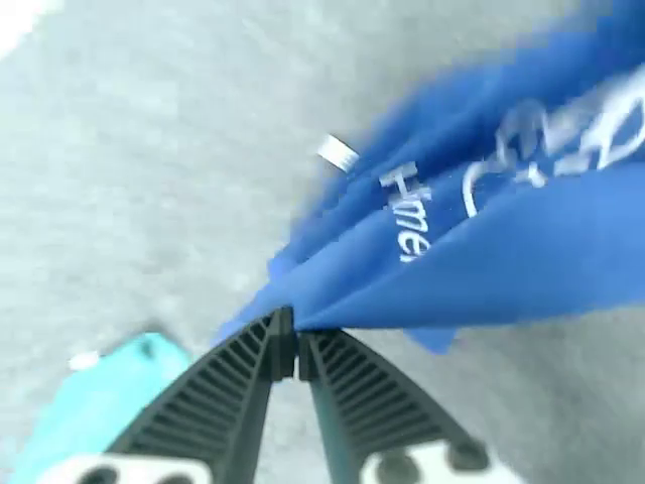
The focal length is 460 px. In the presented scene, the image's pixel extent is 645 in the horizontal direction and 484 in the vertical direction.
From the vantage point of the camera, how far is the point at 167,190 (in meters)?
0.265

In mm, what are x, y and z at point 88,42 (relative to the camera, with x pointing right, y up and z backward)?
(-130, 112, -265)

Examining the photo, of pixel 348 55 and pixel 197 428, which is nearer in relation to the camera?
pixel 197 428

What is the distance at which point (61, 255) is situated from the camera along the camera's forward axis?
10.92 inches

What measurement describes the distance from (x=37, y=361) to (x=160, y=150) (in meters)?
0.153

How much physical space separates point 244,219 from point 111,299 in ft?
0.313

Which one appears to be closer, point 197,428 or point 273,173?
point 197,428

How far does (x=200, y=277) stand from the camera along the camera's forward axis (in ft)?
0.859

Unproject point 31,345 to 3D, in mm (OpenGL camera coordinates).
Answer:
(-175, -66, -285)

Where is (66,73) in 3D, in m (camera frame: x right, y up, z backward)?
(-0.145, 0.096, -0.269)

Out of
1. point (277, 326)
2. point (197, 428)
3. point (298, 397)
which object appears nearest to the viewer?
point (197, 428)

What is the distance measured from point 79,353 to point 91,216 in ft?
0.277

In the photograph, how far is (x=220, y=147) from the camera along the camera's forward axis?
0.260 m

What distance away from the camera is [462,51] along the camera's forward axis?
0.241 m

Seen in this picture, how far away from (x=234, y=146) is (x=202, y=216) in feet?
0.143

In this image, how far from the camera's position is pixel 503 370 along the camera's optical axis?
251 millimetres

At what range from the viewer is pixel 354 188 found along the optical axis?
0.783 feet

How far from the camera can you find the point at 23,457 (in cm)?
28.5

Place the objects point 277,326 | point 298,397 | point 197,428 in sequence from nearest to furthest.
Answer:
point 197,428
point 277,326
point 298,397

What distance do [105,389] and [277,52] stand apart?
0.722 feet

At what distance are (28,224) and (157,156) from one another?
0.094 meters

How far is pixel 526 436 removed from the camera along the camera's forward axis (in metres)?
0.251

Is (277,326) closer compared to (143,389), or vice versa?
(277,326)
